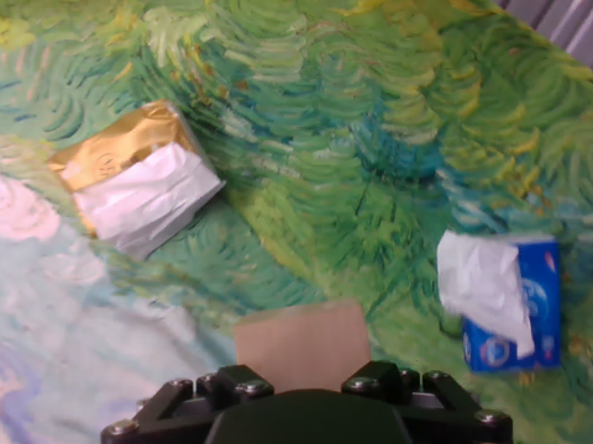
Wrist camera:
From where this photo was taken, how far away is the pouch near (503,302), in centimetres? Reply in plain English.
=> Seen from the camera, the pouch near (503,302) lies at a depth of 54.9 centimetres.
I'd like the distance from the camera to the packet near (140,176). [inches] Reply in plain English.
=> The packet near (140,176) lies at roughly 21.0 inches from the camera.
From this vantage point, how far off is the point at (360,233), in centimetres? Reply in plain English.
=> The point at (360,233) lies at roughly 60.0 centimetres from the camera.
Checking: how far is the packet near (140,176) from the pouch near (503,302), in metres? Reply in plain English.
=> Going straight from the packet near (140,176) to the pouch near (503,302) covers 0.374 metres.
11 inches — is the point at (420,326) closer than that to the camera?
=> no
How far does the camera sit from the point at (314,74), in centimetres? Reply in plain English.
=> The range from the camera to the point at (314,74) is 57.9 centimetres.
